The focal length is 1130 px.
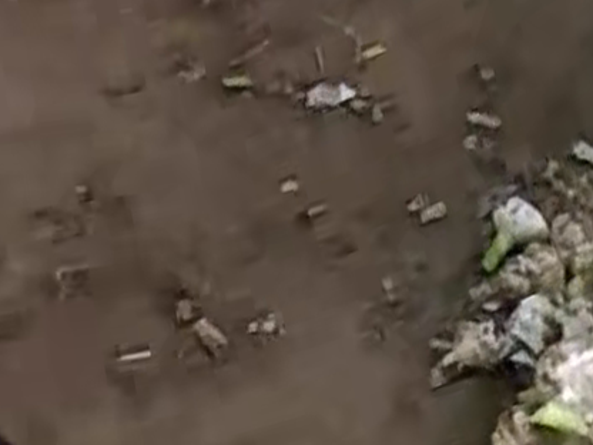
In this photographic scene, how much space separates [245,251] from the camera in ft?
3.162

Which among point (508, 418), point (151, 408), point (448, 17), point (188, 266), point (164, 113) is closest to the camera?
point (508, 418)

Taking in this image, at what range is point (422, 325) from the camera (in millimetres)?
895

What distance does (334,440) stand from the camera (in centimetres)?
80.5

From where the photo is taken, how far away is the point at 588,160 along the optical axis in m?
1.012

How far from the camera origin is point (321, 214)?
39.84 inches

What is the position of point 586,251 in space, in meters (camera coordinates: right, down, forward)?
(0.232, 0.023, 0.893)

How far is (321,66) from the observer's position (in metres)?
1.123

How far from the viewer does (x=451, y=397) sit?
0.818m

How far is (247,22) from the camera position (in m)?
1.160

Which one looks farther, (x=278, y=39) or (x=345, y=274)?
(x=278, y=39)

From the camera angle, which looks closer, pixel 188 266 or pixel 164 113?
pixel 188 266

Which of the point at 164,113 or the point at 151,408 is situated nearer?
the point at 151,408

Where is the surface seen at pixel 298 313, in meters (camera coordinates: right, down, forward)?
(0.002, 0.073, 0.914)

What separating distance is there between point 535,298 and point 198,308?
270 millimetres

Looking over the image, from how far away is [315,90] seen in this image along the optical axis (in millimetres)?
1097

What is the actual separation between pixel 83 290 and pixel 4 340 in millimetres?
81

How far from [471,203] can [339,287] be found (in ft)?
0.499

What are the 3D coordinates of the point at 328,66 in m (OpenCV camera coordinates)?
(0.032, -0.156, 1.130)

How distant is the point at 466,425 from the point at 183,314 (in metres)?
0.246

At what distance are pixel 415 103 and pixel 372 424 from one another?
0.426 meters

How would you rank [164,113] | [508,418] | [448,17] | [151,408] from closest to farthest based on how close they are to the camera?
[508,418] → [151,408] → [164,113] → [448,17]

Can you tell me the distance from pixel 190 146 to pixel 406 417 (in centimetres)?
35.3
